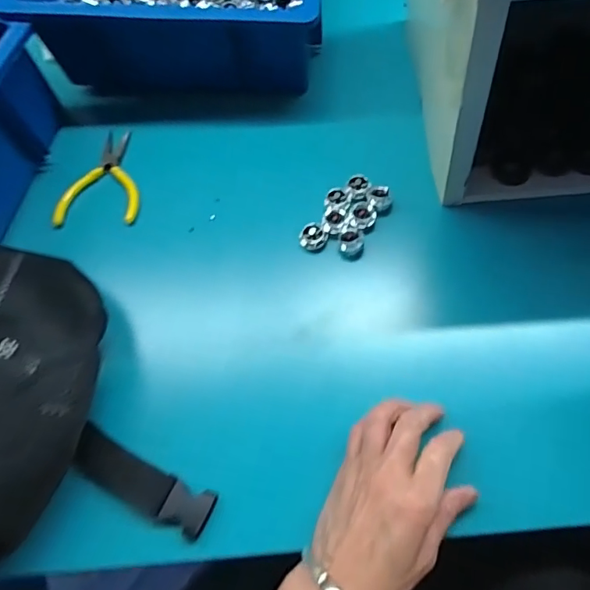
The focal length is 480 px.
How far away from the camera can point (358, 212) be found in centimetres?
44.8

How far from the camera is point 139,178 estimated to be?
510 mm

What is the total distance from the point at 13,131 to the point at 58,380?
0.262 metres

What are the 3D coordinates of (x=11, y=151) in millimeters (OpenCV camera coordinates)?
(-266, -140, 486)

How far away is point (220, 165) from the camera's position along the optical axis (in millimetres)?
518

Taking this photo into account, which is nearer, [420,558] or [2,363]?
[420,558]

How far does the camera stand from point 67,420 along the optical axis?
0.375 meters

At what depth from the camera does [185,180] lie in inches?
19.95

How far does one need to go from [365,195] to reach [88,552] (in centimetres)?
34.9

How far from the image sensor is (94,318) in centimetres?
41.7

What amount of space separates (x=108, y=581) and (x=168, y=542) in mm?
497

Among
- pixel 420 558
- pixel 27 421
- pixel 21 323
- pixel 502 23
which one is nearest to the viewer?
pixel 502 23

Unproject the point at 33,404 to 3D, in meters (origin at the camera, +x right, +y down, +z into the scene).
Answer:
(-0.171, 0.070, 0.363)

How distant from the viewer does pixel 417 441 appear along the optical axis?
33.6cm

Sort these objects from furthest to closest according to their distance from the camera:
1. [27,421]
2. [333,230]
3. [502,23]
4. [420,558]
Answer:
[333,230], [27,421], [420,558], [502,23]

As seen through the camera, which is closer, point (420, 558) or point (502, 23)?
point (502, 23)

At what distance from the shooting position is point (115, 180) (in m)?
0.514

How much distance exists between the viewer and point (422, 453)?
0.333m

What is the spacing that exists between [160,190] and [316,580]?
36.6 cm

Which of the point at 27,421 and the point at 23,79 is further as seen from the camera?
the point at 23,79

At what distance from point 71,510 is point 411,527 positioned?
23.3 cm

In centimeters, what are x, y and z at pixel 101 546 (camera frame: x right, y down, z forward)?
(-12.6, 16.6, 37.2)

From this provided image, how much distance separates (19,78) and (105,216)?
6.19 inches
